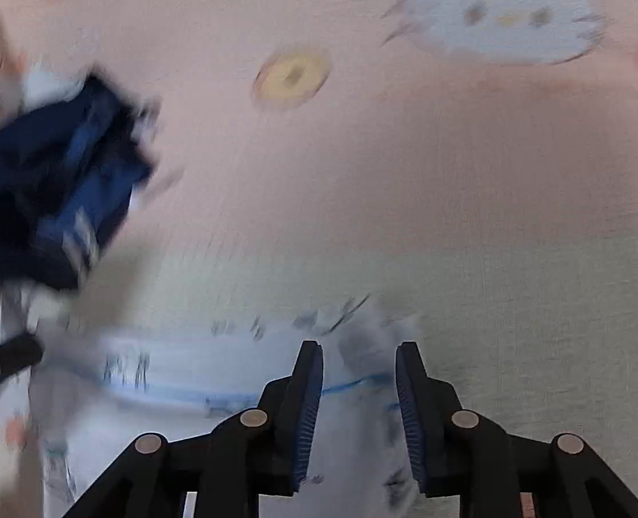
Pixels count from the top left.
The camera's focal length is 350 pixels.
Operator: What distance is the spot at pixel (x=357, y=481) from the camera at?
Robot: ~0.122 m
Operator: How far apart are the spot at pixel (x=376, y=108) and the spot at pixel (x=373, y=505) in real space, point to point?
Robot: ~0.234 m
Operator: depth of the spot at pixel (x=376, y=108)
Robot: ~0.228 m
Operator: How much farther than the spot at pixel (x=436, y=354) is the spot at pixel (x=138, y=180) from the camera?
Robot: ~0.134 m
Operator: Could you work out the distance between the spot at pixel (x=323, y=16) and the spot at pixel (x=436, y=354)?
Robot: ~0.279 m
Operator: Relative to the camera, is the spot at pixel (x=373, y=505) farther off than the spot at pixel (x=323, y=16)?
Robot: No
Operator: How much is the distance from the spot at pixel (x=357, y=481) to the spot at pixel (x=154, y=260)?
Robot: ~0.184 m
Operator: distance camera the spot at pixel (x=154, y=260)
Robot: ~0.221 m
